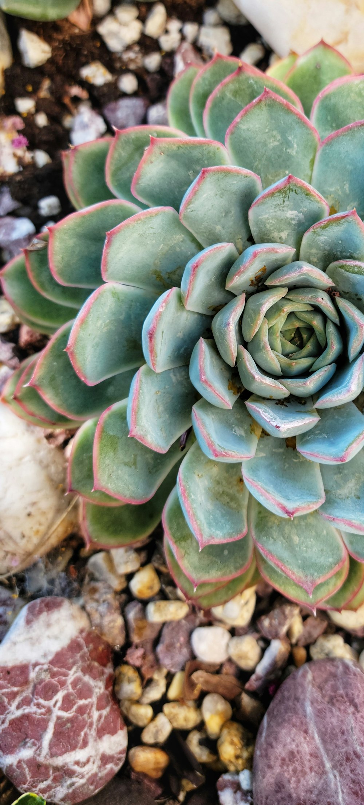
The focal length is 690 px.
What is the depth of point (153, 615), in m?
0.270
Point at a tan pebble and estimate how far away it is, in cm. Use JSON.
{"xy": [235, 747], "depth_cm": 25.1}
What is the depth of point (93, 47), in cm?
30.2
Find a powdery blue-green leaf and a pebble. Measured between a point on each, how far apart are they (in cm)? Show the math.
Powdery blue-green leaf: at (213, 498), depth ≈ 21.7 cm
Pebble: at (174, 645), depth ≈ 26.8 cm
Gap across the image ≈ 6.6 cm
Depth gap = 26.8 − 21.7 = 5.1 cm
Total distance = √(gap across the image² + depth gap²) = √(6.6² + 5.1²) = 8.3 cm
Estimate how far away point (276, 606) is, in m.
0.277
